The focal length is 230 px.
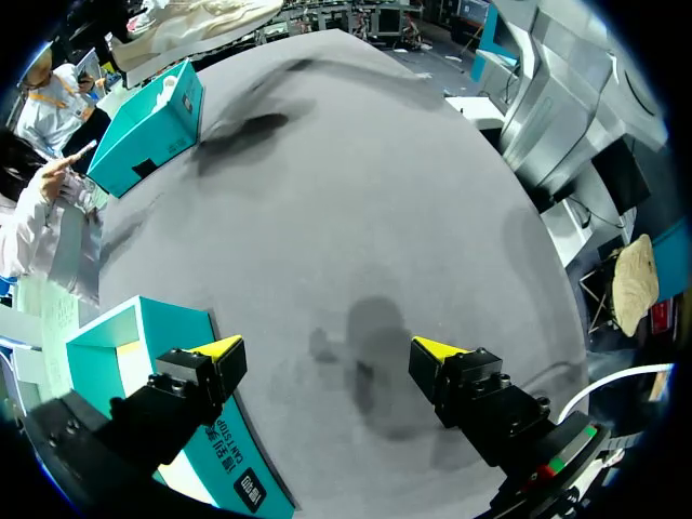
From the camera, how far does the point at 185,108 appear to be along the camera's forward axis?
36.6cm

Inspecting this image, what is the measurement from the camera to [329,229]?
32.8 cm

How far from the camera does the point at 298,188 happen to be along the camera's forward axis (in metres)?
0.353

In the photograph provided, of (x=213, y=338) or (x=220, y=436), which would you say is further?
(x=213, y=338)

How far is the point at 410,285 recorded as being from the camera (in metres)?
0.298

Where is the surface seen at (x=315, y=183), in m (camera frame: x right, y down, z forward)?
(-0.038, -0.122, 0.355)

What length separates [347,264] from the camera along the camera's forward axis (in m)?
0.311

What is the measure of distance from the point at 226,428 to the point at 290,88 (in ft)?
2.298

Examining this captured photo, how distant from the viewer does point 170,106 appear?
0.293 m

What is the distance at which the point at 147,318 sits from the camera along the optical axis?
0.168 metres

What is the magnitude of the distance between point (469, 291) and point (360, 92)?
484 mm

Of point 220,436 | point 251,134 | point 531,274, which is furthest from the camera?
point 251,134

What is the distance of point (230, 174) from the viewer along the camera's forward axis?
1.226 feet

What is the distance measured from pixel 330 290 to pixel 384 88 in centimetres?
49.8

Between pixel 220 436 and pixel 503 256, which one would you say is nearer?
pixel 220 436

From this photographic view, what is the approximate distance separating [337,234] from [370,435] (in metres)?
0.289

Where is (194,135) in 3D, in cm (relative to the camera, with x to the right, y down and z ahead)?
(-34.3, -29.3, 40.4)

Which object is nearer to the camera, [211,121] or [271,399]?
[271,399]

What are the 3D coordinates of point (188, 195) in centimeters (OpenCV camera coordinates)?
(-29.5, -12.6, 36.8)

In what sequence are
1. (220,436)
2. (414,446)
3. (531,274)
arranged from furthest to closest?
(531,274)
(414,446)
(220,436)

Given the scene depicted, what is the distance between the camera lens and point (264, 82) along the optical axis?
482 millimetres

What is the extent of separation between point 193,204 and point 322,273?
28.4cm

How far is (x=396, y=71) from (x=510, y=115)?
1.535 ft
